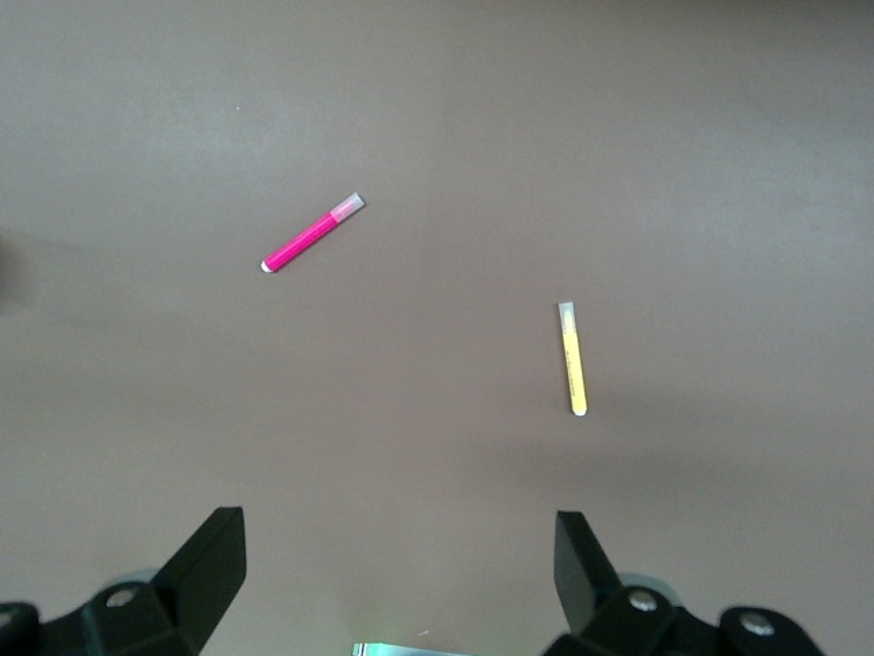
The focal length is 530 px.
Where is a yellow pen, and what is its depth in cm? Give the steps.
Pixel: (566, 308)
Opposite edges: (566, 302), (580, 416)
Apparent size = √((580 − 566)² + (416 − 302)²) = 115 px
Physical size ≈ 13.4 cm
Distance = focal length × physical size / apparent size = 530 × 13.4 / 115 = 61.8 cm
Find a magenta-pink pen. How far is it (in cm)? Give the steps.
Pixel: (353, 204)
Opposite edges: (263, 270), (360, 197)
Apparent size = √((360 − 263)² + (270 − 197)²) = 121 px
Physical size ≈ 13.4 cm
Distance = focal length × physical size / apparent size = 530 × 13.4 / 121 = 58.7 cm
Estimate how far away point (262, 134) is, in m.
0.568
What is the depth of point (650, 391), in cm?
61.6
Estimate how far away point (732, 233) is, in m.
0.585
